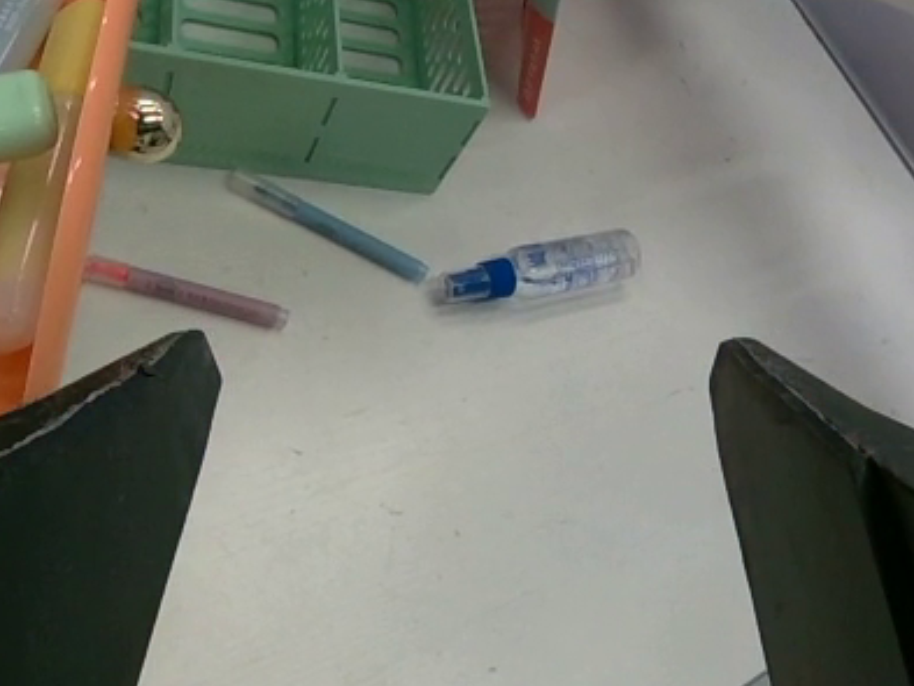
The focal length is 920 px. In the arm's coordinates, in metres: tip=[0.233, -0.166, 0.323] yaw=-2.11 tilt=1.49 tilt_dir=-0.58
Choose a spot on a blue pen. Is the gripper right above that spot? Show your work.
Blue pen: pixel (326, 224)
Going straight down, the gripper lands at: (174, 667)
Gap right in the picture: about 0.036 m
Gap up in the picture: about 0.228 m
Picture right, in the arm's axes = (cos(yaw), sin(yaw)) = (cos(-2.11), sin(-2.11)) = (-0.513, -0.858)
Picture up, in the arm's axes = (-sin(yaw), cos(yaw)) = (0.858, -0.513)
Move = gap right * picture right + gap up * picture up = 0.036 * (-0.513, -0.858) + 0.228 * (0.858, -0.513) = (0.177, -0.148) m
Target = tip + move = (0.233, -0.166) + (0.177, -0.148) = (0.410, -0.314) m
Distance to move = sqrt(0.177^2 + (-0.148)^2) = 0.231 m
Lined up (within 0.02 m)? 0.231 >= 0.02, so no
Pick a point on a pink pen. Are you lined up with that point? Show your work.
Pink pen: pixel (182, 294)
Going straight down, the gripper lands at: (174, 667)
Gap right in the picture: about -0.029 m
Gap up in the picture: about 0.168 m
Picture right, in the arm's axes = (cos(yaw), sin(yaw)) = (cos(-2.11), sin(-2.11)) = (-0.513, -0.858)
Picture up, in the arm's axes = (-sin(yaw), cos(yaw)) = (0.858, -0.513)
Move = gap right * picture right + gap up * picture up = -0.029 * (-0.513, -0.858) + 0.168 * (0.858, -0.513) = (0.159, -0.061) m
Target = tip + move = (0.233, -0.166) + (0.159, -0.061) = (0.392, -0.227) m
Distance to move = sqrt(0.159^2 + (-0.061)^2) = 0.170 m
Lined up (within 0.02 m)? 0.170 >= 0.02, so no
